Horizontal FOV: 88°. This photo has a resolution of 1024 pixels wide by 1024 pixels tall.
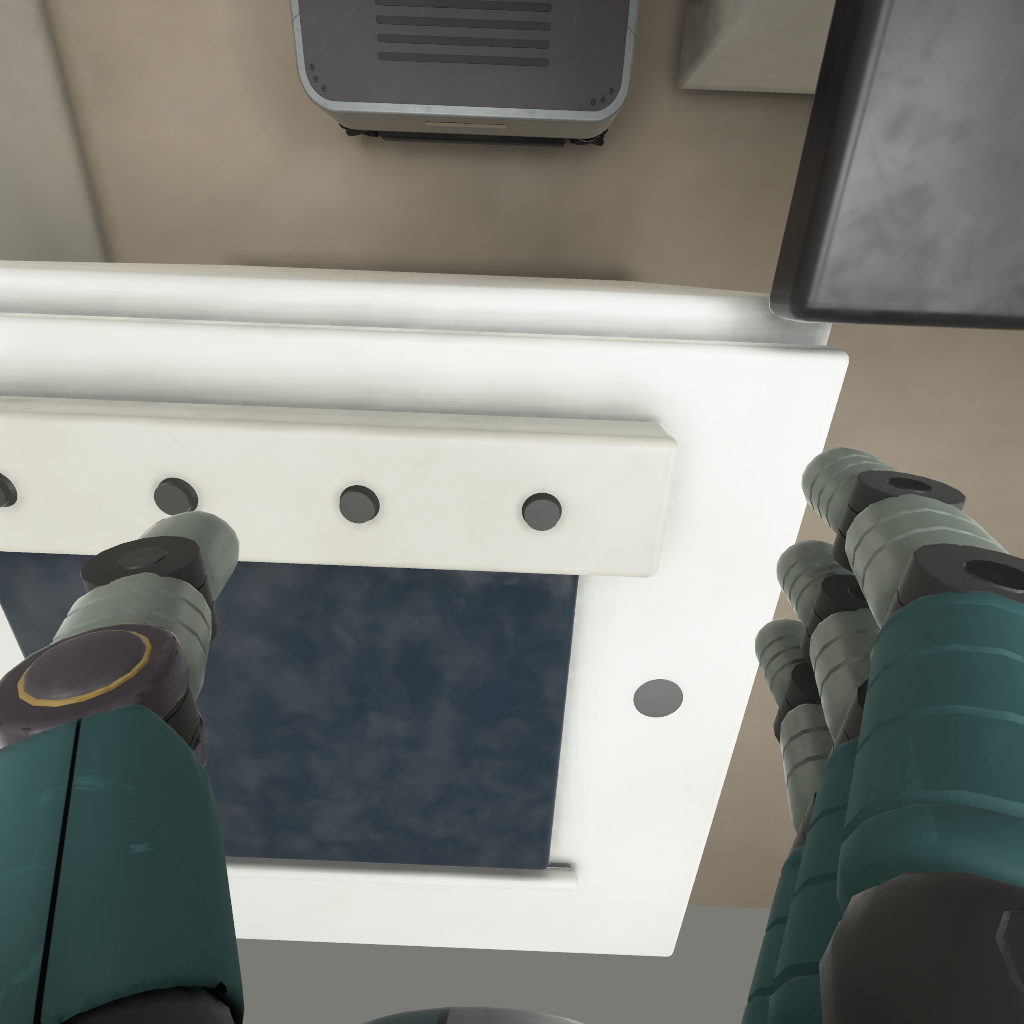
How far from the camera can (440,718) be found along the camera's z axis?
53.4cm

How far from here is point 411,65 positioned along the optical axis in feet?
2.722

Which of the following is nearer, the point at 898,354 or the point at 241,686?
the point at 241,686

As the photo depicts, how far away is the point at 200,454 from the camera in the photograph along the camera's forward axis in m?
0.387

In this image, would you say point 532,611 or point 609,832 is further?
point 609,832

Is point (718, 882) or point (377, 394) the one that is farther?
point (718, 882)

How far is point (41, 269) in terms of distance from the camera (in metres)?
0.441

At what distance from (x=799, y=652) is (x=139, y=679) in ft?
0.676

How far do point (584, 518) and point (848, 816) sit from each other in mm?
337

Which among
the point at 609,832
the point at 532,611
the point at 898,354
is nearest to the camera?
the point at 532,611

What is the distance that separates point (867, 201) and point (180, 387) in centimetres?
51.8

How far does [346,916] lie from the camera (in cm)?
73.5

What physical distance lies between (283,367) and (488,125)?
0.739 meters

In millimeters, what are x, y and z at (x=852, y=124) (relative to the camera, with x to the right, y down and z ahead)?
(210, -239, 323)

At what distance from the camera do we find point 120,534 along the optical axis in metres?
0.417

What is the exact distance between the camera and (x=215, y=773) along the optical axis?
0.574 metres

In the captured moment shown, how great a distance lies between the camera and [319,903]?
2.373ft

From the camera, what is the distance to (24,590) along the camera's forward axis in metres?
0.478

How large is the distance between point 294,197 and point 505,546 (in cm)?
113.3

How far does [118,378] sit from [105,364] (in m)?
0.013

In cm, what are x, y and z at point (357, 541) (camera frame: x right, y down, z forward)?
(-12.3, 2.3, 41.6)

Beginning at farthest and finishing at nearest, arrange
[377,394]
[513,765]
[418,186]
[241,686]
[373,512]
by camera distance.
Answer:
[418,186] > [513,765] > [241,686] > [377,394] > [373,512]

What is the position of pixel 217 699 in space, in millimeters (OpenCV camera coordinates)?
(-298, 190, 529)
